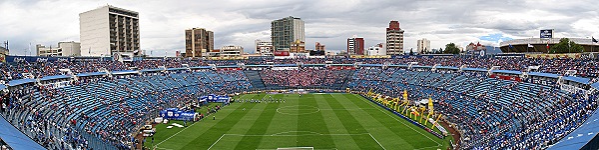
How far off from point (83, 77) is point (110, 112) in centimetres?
1549

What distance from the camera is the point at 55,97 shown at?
128ft

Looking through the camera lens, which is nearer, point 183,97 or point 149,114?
point 149,114

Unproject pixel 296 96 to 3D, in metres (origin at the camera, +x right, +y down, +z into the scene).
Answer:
(-0.60, 3.71, 71.81)

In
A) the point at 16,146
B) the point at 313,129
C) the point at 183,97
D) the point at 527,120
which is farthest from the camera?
the point at 183,97

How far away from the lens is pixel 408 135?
3806 cm

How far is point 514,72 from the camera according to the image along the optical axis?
171 feet

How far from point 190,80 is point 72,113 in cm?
3848

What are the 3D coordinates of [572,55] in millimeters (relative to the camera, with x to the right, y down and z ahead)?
(36372, -2593, 55375)

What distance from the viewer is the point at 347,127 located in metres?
42.2

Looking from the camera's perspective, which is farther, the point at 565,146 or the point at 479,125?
the point at 479,125

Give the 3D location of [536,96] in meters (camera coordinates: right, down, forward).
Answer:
(22.80, 2.06, 39.97)

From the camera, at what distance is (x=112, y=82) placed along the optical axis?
5522 cm

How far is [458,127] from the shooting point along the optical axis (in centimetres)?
4103

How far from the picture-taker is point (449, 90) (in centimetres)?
5691

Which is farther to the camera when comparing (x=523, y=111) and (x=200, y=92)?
(x=200, y=92)

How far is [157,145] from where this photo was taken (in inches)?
1384

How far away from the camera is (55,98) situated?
38.9 meters

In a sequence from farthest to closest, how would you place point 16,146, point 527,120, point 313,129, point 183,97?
point 183,97
point 313,129
point 527,120
point 16,146

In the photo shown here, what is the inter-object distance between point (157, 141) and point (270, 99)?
100ft

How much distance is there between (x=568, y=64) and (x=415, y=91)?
21813 millimetres

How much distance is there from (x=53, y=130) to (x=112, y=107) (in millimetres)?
15604

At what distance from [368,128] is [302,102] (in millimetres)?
22314
